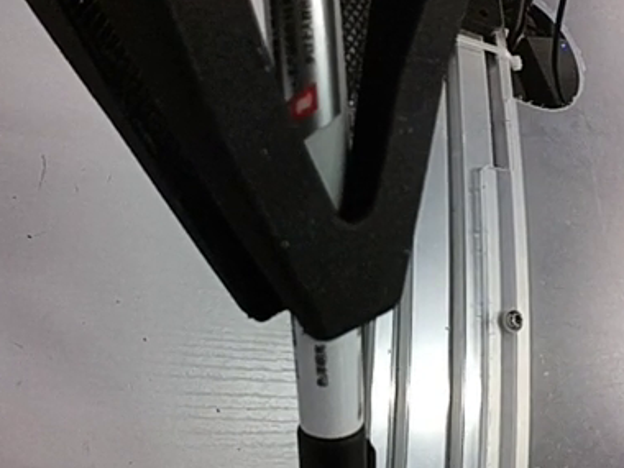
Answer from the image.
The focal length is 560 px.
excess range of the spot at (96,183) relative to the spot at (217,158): 0.187 metres
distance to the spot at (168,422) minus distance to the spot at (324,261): 0.157 metres
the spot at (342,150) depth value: 0.073 metres
